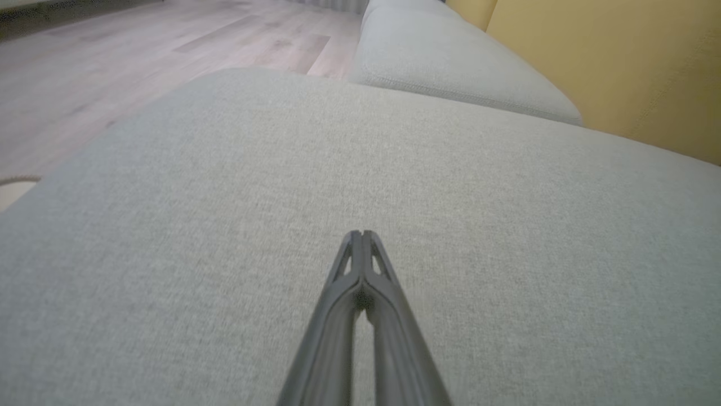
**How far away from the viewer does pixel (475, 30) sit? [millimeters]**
It's about 1064 millimeters away.

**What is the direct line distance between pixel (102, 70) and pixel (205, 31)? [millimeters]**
Estimated: 839 millimeters.

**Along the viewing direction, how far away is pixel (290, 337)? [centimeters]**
I'd say 14.8 centimeters.

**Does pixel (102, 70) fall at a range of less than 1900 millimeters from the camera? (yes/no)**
yes

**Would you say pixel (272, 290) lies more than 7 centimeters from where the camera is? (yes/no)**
yes

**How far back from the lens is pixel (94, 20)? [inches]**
Roughly 64.6 inches from the viewpoint.

